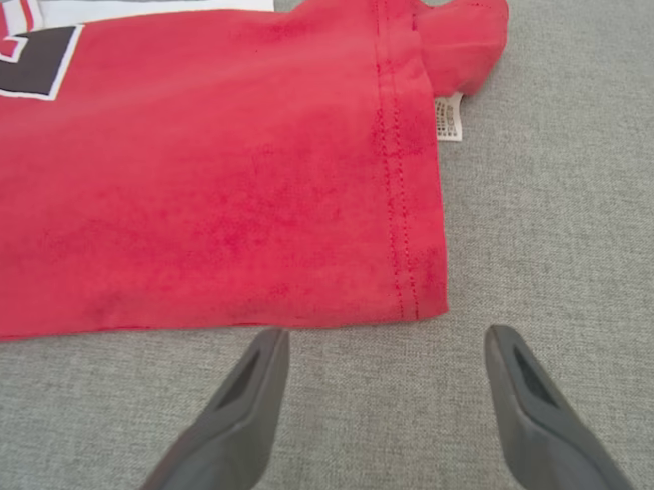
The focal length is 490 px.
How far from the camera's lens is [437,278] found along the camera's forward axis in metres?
0.15

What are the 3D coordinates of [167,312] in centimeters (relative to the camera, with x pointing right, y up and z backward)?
(-5.1, -2.2, -16.7)

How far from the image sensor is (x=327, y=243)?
16.4 centimetres

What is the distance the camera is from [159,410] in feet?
0.52

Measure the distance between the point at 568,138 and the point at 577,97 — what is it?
31 mm

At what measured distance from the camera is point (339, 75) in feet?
0.62

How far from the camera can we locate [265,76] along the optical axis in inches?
7.80

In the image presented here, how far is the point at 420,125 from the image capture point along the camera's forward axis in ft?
0.54

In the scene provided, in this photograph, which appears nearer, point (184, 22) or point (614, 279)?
point (614, 279)

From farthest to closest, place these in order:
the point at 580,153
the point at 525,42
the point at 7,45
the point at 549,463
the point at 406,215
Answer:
the point at 525,42 → the point at 7,45 → the point at 580,153 → the point at 406,215 → the point at 549,463

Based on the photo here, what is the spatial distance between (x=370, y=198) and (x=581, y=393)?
0.316 ft

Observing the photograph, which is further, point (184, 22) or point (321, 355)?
point (184, 22)

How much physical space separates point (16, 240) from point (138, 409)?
68 mm

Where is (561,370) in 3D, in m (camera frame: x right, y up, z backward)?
(0.079, -0.042, -0.152)

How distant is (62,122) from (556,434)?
193 mm

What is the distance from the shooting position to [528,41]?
0.27 m

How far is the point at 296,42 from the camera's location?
0.24m

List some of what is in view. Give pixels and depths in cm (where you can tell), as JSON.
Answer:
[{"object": "stitched red hem", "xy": [400, 162], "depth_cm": 16.5}, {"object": "small care label", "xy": [448, 117]}]
